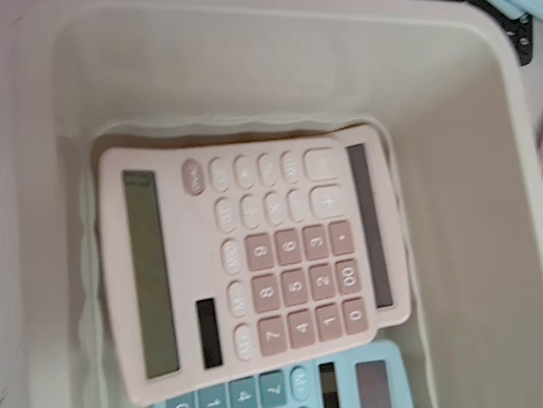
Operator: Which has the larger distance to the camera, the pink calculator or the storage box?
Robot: The pink calculator, it's more distant.
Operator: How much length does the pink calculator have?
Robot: I'd put the pink calculator at 6.6 inches.
